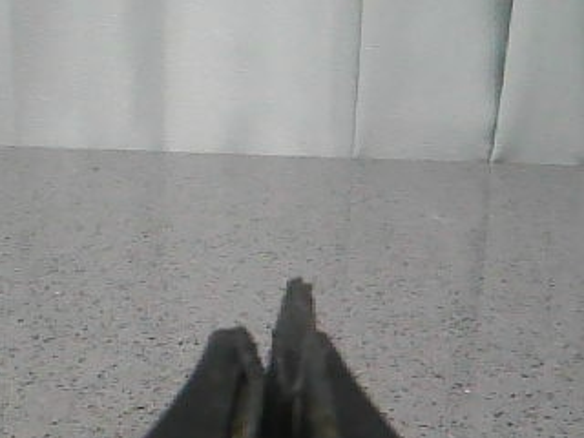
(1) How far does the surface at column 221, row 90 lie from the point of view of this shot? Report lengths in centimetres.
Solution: around 74.3 cm
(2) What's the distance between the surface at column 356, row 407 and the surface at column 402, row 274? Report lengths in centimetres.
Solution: around 40.5 cm
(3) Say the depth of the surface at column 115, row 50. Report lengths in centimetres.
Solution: around 72.9 cm
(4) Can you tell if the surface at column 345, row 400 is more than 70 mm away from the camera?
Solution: yes
